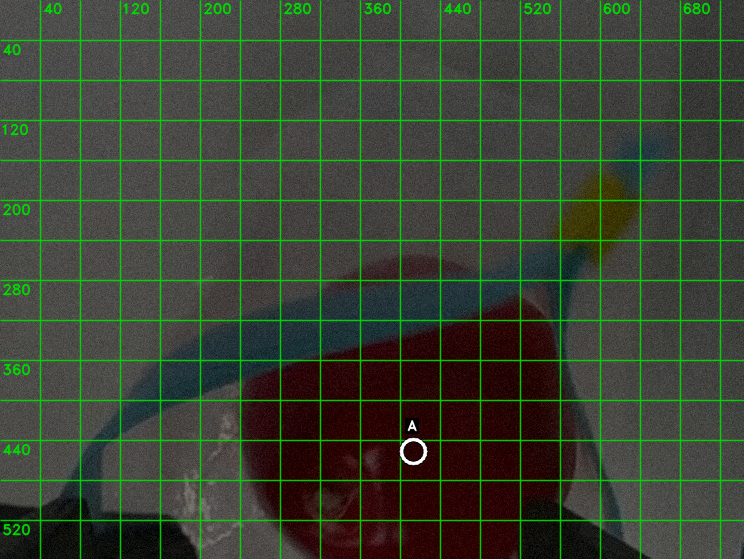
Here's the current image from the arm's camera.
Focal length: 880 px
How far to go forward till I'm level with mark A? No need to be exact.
About 1in along the axis.
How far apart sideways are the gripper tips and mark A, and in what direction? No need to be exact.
It comes to 1in to the right.
